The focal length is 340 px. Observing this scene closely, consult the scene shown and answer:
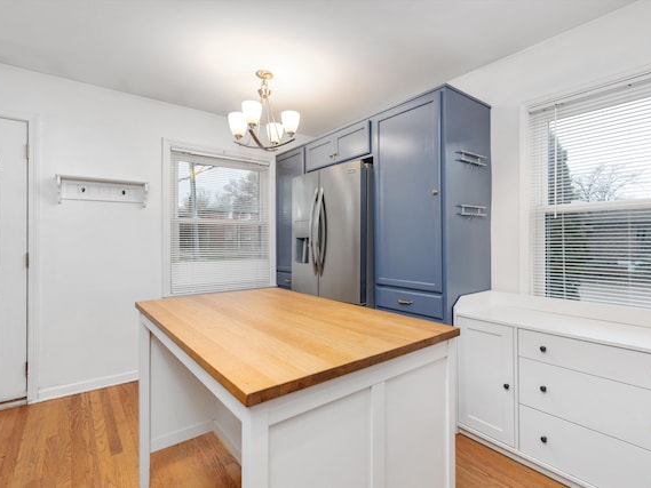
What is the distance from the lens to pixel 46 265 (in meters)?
2.72

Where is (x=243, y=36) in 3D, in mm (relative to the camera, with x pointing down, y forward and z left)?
(-1323, 2155, 521)

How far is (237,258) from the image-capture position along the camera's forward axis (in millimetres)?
3730

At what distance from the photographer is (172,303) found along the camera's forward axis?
1759 mm

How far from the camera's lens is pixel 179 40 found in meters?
2.22

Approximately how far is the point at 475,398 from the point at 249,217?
2788 millimetres

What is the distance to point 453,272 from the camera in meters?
2.18

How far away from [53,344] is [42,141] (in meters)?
1.62

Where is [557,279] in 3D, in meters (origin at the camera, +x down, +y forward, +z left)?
(0.24, 2.21, -1.55)

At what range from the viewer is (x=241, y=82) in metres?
2.81

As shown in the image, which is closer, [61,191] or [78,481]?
[78,481]

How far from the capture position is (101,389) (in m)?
2.91

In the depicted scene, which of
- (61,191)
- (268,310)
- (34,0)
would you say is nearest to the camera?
(268,310)

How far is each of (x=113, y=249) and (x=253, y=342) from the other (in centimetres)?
251

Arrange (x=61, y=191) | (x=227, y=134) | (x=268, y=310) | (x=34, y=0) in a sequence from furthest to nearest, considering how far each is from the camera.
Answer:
(x=227, y=134)
(x=61, y=191)
(x=34, y=0)
(x=268, y=310)

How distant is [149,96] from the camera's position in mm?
3124

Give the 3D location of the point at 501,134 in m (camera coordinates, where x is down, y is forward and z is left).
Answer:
(-0.80, 2.44, -1.29)

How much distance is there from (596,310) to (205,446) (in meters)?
2.51

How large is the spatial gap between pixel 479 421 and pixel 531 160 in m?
1.76

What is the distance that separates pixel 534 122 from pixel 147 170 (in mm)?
3220

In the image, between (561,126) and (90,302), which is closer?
(561,126)

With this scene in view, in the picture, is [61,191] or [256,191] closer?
[61,191]

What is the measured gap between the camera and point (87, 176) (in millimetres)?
2805
